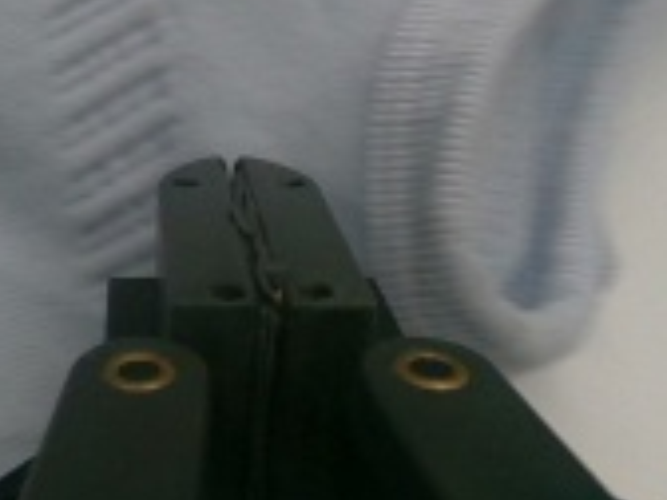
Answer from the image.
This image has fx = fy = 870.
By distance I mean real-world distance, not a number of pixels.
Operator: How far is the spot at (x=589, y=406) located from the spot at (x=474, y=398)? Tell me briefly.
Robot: Roughly 8.0 centimetres in a straight line.
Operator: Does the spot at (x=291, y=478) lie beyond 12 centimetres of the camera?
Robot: No.
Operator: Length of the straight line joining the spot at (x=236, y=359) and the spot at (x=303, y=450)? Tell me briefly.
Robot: Roughly 1.1 centimetres.
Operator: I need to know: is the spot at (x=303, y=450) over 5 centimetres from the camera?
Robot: Yes.
